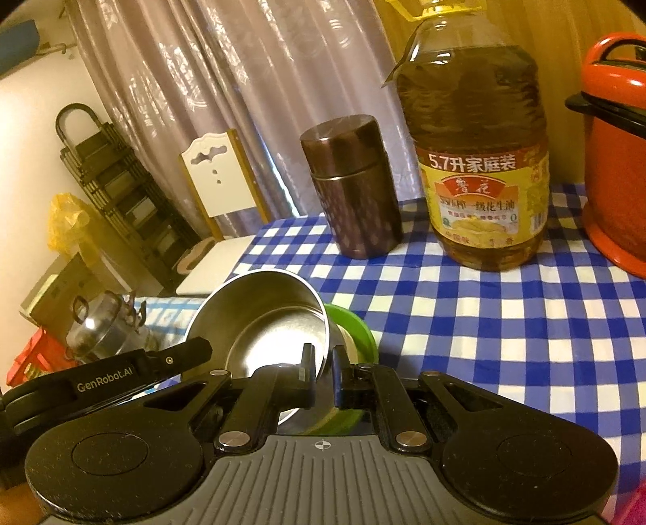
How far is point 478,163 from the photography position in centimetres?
24.8

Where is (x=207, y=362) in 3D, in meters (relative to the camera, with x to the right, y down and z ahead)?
(-0.077, 0.056, 0.189)

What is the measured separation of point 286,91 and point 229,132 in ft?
1.12

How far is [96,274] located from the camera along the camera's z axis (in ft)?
4.30

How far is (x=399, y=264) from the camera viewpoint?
0.41 meters

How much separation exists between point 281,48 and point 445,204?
1212 mm

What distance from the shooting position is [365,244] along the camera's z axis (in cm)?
43.1

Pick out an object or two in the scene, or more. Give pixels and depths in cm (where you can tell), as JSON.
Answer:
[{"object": "large clear oil bottle", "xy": [485, 162]}, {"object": "table", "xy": [505, 323], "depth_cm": 28.0}, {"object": "green plastic bowl", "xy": [355, 323], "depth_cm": 26.4}, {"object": "brown cylindrical metal canister", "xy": [355, 186], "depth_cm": 37.8}]

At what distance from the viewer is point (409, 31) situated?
30.3 centimetres

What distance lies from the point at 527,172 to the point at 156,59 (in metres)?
1.79

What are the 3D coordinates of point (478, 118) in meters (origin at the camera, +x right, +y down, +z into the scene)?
(0.144, -0.149, 0.223)

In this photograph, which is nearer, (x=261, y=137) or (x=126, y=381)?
(x=126, y=381)

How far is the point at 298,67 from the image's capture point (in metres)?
1.07

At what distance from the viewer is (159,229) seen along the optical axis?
6.392 feet

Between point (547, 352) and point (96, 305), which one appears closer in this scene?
point (547, 352)

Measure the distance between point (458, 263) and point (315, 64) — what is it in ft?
3.80

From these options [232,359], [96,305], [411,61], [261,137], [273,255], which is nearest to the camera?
[232,359]

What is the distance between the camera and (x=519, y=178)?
24.3cm
